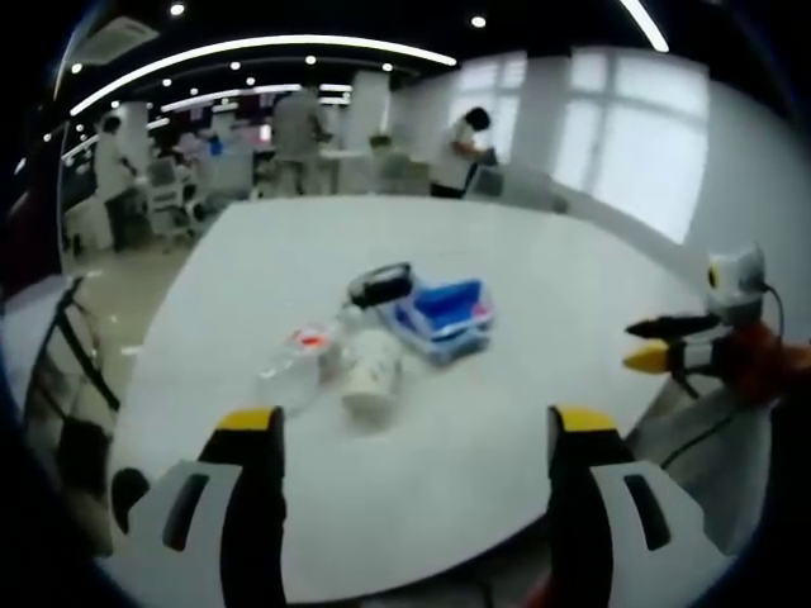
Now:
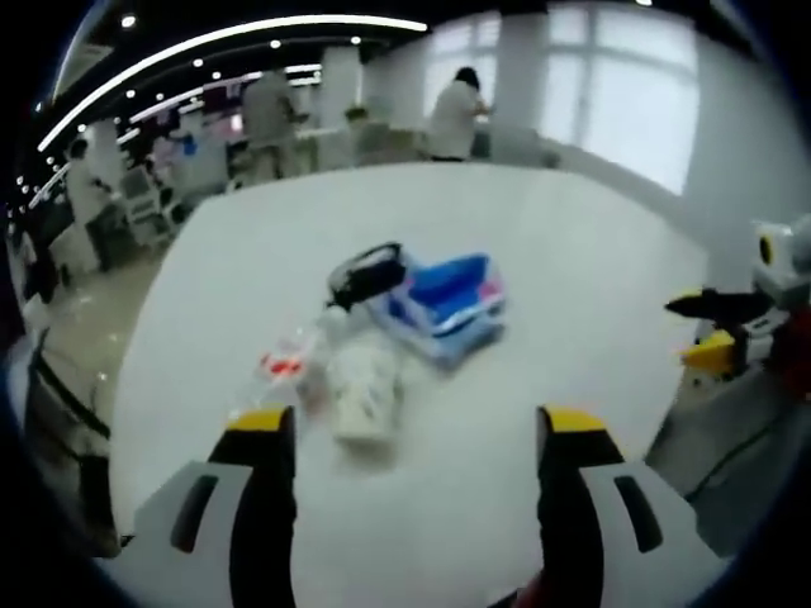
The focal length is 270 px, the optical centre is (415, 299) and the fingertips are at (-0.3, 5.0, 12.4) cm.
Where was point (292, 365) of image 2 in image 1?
[319, 340]
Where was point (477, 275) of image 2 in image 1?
[472, 297]
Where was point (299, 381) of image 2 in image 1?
[322, 355]
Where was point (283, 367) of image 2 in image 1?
[313, 341]
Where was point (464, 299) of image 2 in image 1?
[459, 314]
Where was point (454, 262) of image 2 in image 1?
[453, 284]
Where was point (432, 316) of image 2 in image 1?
[431, 324]
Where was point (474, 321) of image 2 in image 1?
[465, 332]
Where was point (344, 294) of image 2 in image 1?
[361, 299]
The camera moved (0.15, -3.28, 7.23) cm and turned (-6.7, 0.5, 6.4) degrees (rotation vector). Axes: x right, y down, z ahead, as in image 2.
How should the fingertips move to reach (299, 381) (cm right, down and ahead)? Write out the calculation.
Same point in image 1: (322, 355)
Lens distortion: too large to triangulate
Estimated depth ≈ 20.7 cm
Right of the camera ≈ -9.8 cm
Down from the camera ≈ 7.0 cm
From the fingertips = (right, down, depth) − fingertips = (-9.8, 7.0, 20.7) − (-0.3, 5.0, 12.4) = (-9.5, 2.0, 8.3) cm
Between the fingers? no
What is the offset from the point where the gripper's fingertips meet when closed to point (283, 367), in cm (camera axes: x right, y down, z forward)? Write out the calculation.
Same point in image 1: (313, 341)
Lens distortion: too large to triangulate
Estimated depth ≈ 20.5 cm
Right of the camera ≈ -11.2 cm
Down from the camera ≈ 5.8 cm
From the fingertips = (right, down, depth) − fingertips = (-11.2, 5.8, 20.5) − (-0.3, 5.0, 12.4) = (-10.9, 0.8, 8.1) cm
Between the fingers? no
